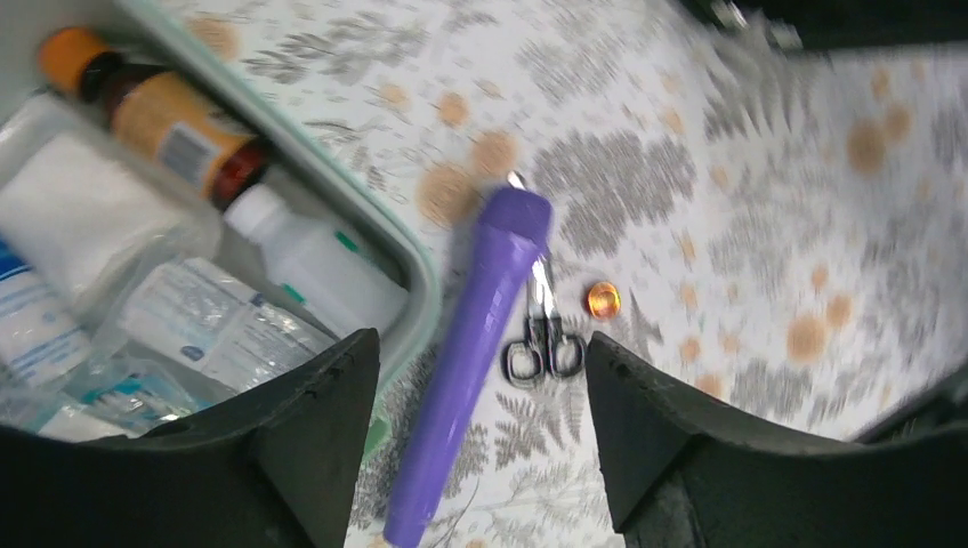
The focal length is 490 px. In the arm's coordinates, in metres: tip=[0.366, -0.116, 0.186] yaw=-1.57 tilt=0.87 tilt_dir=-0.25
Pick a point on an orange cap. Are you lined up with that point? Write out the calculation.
Orange cap: at (69, 50)
Spot straight below the gripper: (422, 308)
Error right in the image ≈ -0.159 m
Error up in the image ≈ 0.119 m
Image right, in the arm's axes = (cos(yaw), sin(yaw)) = (cos(-1.57), sin(-1.57)) = (0.001, -1.000)
Image up, in the arm's axes = (-sin(yaw), cos(yaw)) = (1.000, 0.001)
Move = error right · image right + error up · image up = -0.159 · (0.001, -1.000) + 0.119 · (1.000, 0.001) = (0.119, 0.159) m
Target = tip + move = (0.366, -0.116) + (0.119, 0.159) = (0.485, 0.043) m
Distance to move = √(0.119² + 0.159²) = 0.199 m
Lined up (within 0.02 m)? 0.199 ≥ 0.02, so no
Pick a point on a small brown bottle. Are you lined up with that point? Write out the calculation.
Small brown bottle: at (166, 120)
Spot straight below the gripper: (422, 308)
Error right in the image ≈ -0.118 m
Error up in the image ≈ 0.089 m
Image right, in the arm's axes = (cos(yaw), sin(yaw)) = (cos(-1.57), sin(-1.57)) = (0.001, -1.000)
Image up, in the arm's axes = (-sin(yaw), cos(yaw)) = (1.000, 0.001)
Move = error right · image right + error up · image up = -0.118 · (0.001, -1.000) + 0.089 · (1.000, 0.001) = (0.089, 0.118) m
Target = tip + move = (0.366, -0.116) + (0.089, 0.118) = (0.455, 0.002) m
Distance to move = √(0.089² + 0.118²) = 0.148 m
Lined up (within 0.02 m)? 0.148 ≥ 0.02, so no
